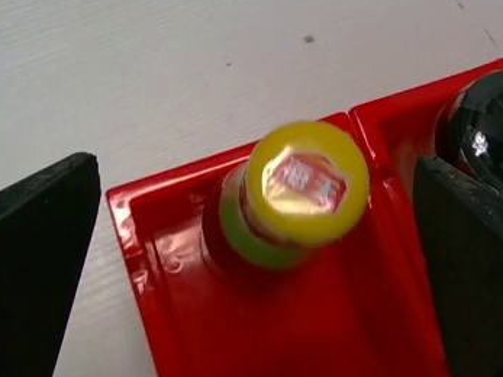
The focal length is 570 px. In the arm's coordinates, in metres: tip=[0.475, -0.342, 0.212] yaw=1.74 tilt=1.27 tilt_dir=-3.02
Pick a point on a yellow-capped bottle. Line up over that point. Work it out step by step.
Yellow-capped bottle: at (294, 199)
Spot straight below the gripper: (252, 168)
Offset right in the image ≈ 0.011 m
Offset up in the image ≈ -0.009 m
Image right, in the arm's axes = (cos(yaw), sin(yaw)) = (cos(1.74), sin(1.74)) = (-0.168, 0.986)
Image up, in the arm's axes = (-sin(yaw), cos(yaw)) = (-0.986, -0.168)
Move = offset right × image right + offset up × image up = 0.011 × (-0.168, 0.986) + (-0.009) × (-0.986, -0.168) = (0.007, 0.012) m
Goal = tip + move = (0.475, -0.342) + (0.007, 0.012) = (0.482, -0.330) m
Length of the move = √(0.007² + 0.012²) = 0.014 m
Lined up to begin with (within 0.02 m)? 0.014 < 0.02, so yes
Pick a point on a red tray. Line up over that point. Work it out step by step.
Red tray: at (321, 353)
Spot straight below the gripper: (252, 168)
Offset right in the image ≈ 0.060 m
Offset up in the image ≈ -0.052 m
Image right, in the arm's axes = (cos(yaw), sin(yaw)) = (cos(1.74), sin(1.74)) = (-0.168, 0.986)
Image up, in the arm's axes = (-sin(yaw), cos(yaw)) = (-0.986, -0.168)
Move = offset right × image right + offset up × image up = 0.060 × (-0.168, 0.986) + (-0.052) × (-0.986, -0.168) = (0.041, 0.068) m
Goal = tip + move = (0.475, -0.342) + (0.041, 0.068) = (0.516, -0.274) m
Length of the move = √(0.041² + 0.068²) = 0.079 m
Lined up to begin with (within 0.02 m)? 0.079 ≥ 0.02, so no
